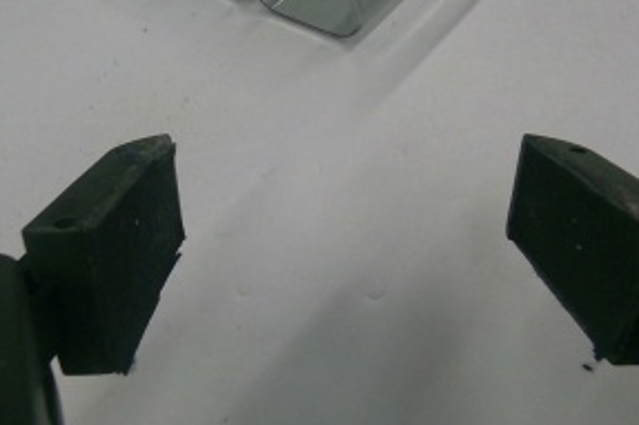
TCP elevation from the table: 3.3 cm
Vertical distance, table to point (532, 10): 0.0 cm
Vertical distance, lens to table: 12.0 cm
